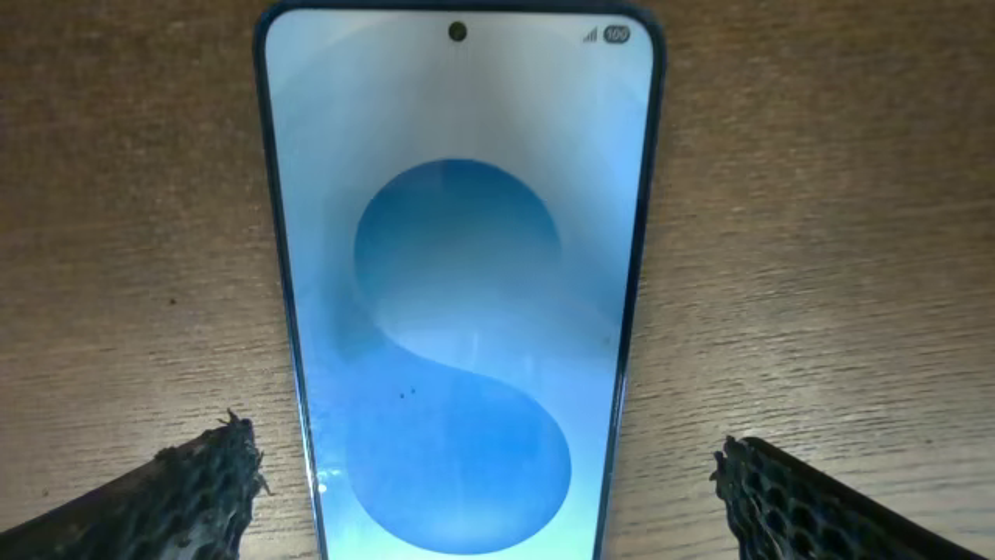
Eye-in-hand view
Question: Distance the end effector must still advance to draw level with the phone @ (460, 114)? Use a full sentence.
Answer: To be level with the phone @ (460, 114), the gripper must still advance 1.3 in.

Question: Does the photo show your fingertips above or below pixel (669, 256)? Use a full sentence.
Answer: In the photo, the fingertips are below pixel (669, 256).

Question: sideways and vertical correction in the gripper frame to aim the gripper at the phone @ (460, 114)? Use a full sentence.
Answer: The sideways and vertical offset from the gripper's axis to the phone @ (460, 114) is 0.3 in left and 2.3 in up.

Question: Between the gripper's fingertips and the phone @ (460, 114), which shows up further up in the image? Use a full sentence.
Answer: In the image, the phone @ (460, 114) appears further up.

